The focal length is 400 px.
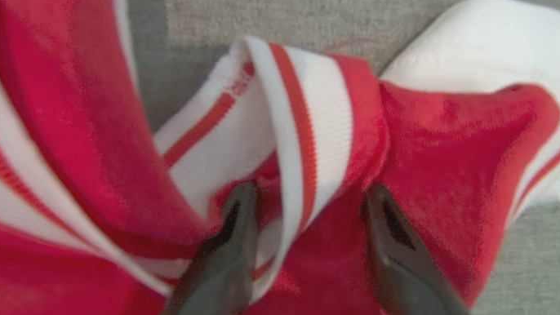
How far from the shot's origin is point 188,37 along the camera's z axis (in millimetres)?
107

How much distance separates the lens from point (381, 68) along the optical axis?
0.111m

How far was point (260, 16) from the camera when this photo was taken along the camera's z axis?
10.6 cm

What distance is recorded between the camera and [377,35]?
0.109 meters

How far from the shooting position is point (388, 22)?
0.359 feet
